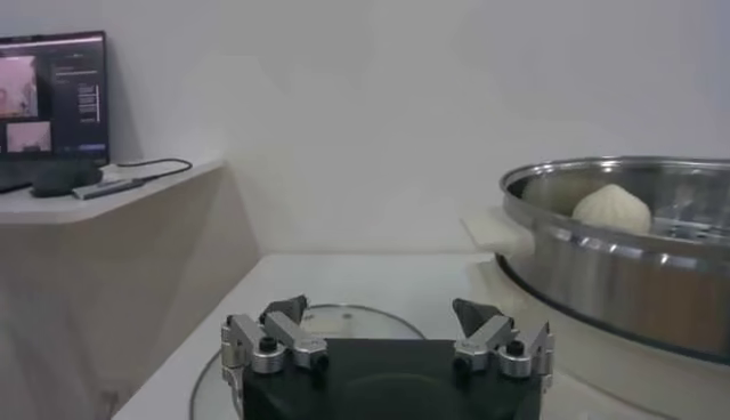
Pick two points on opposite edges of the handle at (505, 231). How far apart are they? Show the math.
Real size ≈ 5.1 cm
Edges: (467, 231), (529, 231)
Size in the image = 529 − 467 = 62 px
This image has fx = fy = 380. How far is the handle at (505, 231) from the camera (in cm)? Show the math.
Distance from the camera = focal length × real size / size in the image = 380 × 5.1 / 62 = 31.3 cm
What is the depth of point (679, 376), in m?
0.235
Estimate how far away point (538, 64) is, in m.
0.632
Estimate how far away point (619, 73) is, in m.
0.617
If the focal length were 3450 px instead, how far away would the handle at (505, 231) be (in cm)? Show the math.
Distance from the camera = focal length × real size / size in the image = 3450 × 5.1 / 62 = 283.8 cm
